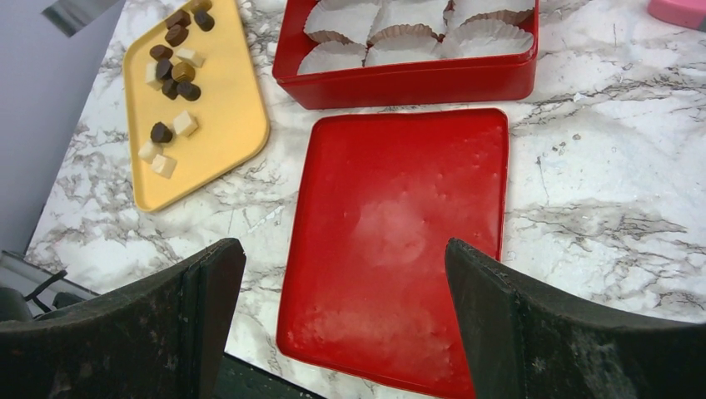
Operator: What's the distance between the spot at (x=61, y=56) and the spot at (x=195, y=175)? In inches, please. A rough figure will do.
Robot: I'd say 16 inches.
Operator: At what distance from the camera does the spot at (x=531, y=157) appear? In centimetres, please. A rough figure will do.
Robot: Approximately 31 centimetres.
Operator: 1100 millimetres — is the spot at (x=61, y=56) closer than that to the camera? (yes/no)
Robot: yes
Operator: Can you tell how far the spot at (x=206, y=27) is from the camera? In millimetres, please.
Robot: I'd estimate 525 millimetres.
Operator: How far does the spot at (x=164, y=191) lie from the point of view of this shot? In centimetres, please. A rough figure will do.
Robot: About 48 centimetres from the camera.
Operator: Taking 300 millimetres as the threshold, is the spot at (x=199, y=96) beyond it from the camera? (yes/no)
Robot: yes
